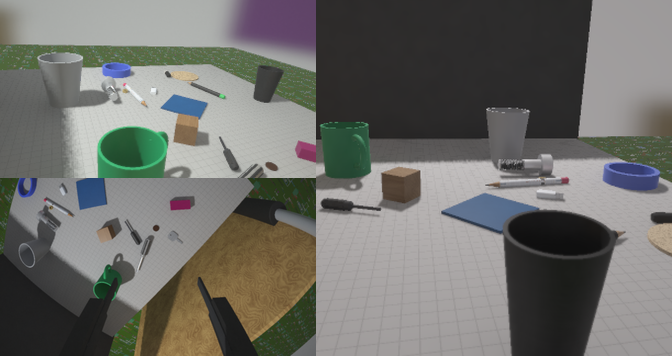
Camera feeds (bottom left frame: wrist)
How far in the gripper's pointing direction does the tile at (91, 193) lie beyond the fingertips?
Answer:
28.9 centimeters more.
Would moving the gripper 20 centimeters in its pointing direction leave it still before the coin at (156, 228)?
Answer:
Yep
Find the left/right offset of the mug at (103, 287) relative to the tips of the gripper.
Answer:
18.6 centimeters to the left or so.
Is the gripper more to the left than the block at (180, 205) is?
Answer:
Yep
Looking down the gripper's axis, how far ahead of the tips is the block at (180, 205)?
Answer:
26.5 centimeters forward.
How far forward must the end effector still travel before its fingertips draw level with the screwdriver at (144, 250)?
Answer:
Looks like 27.4 centimeters.
